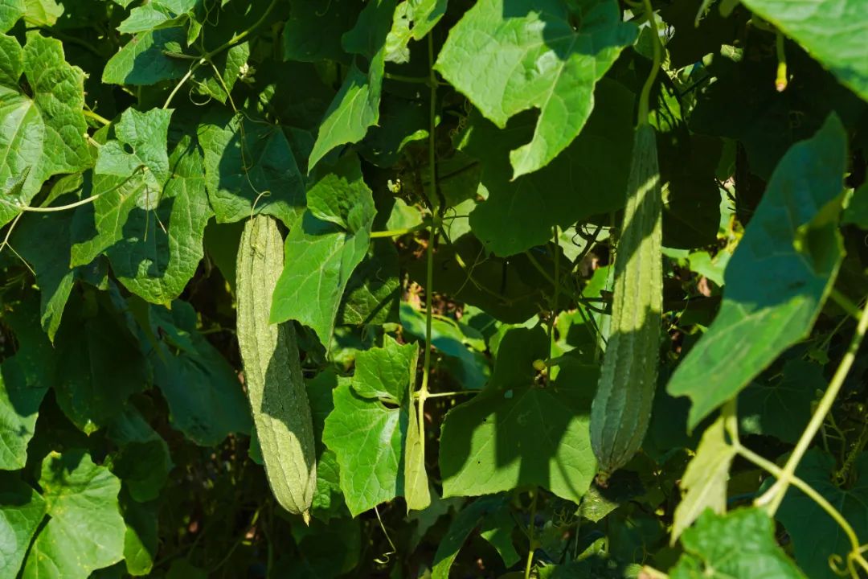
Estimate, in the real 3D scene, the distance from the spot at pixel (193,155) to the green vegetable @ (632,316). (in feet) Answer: 2
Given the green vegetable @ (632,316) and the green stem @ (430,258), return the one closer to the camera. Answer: green vegetable
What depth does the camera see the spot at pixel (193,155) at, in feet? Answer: 5
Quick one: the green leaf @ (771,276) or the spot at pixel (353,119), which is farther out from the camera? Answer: spot at pixel (353,119)
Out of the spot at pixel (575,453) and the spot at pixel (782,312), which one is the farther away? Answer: spot at pixel (575,453)
